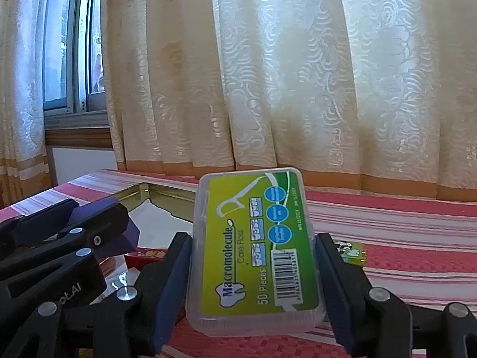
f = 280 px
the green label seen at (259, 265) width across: 4.3 cm
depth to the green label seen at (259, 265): 10.4 cm
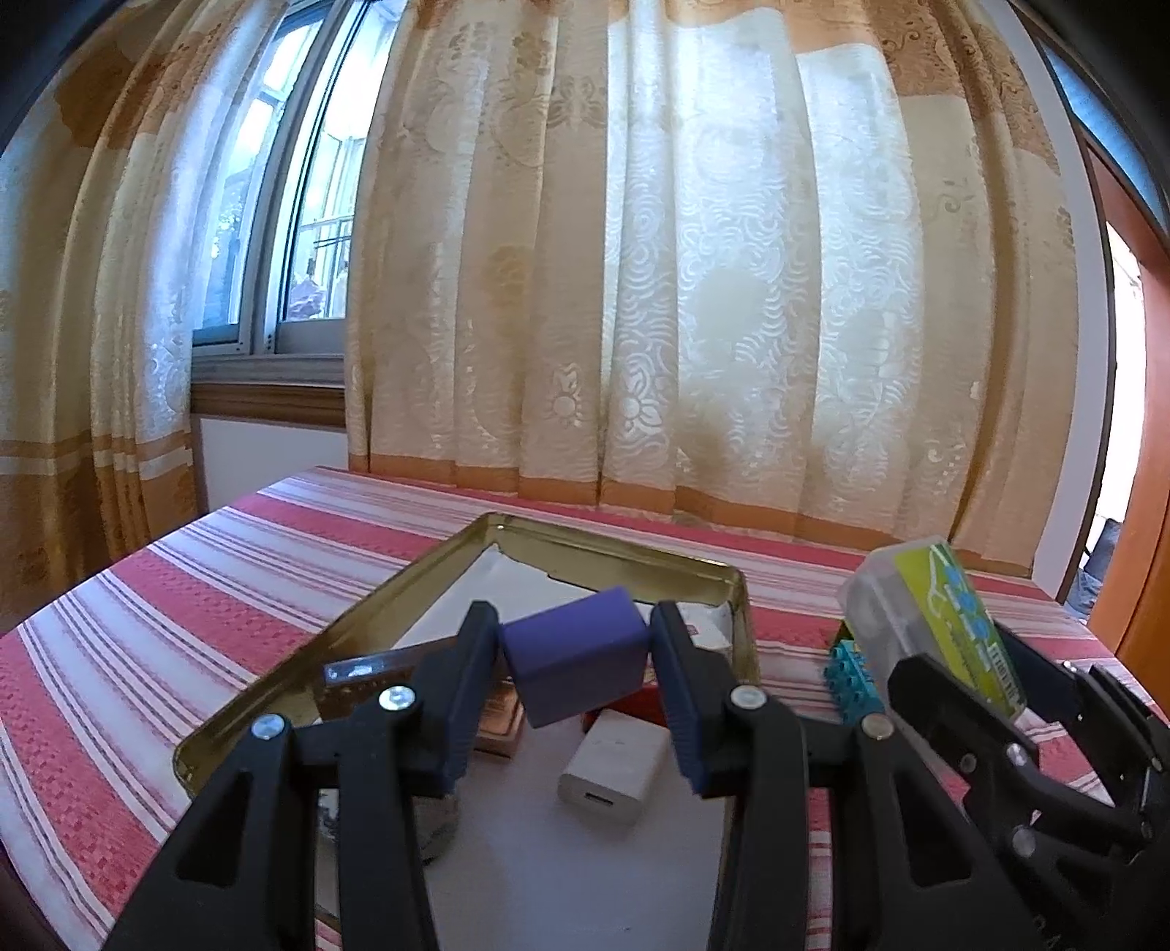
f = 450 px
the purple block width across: 3.7 cm
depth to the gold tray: 33.9 cm
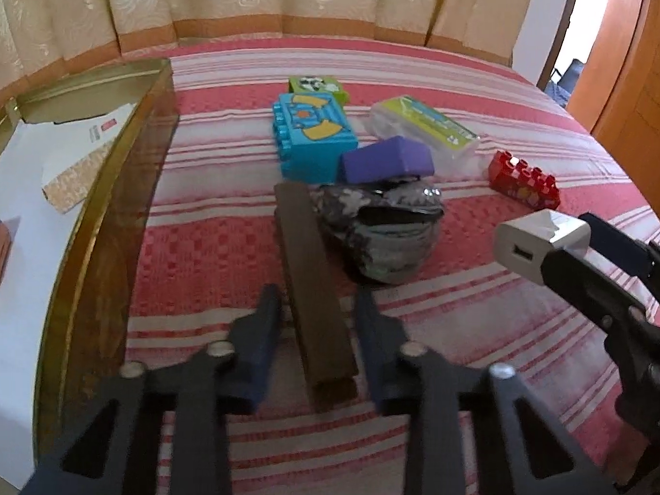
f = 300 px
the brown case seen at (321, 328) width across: 1.8 cm
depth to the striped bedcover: 14.2 cm
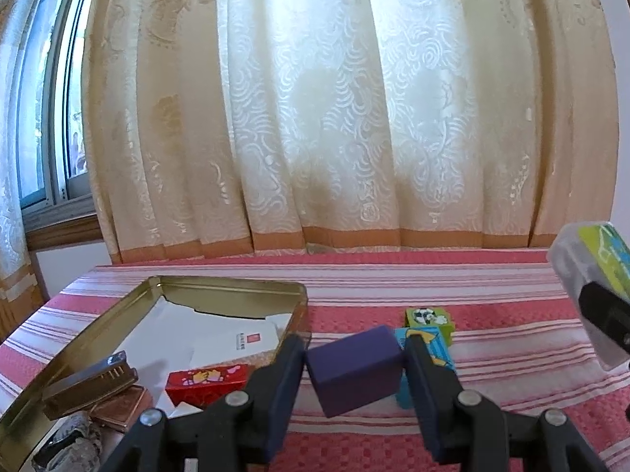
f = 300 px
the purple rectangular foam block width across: 3.6 cm
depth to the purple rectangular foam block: 10.8 cm
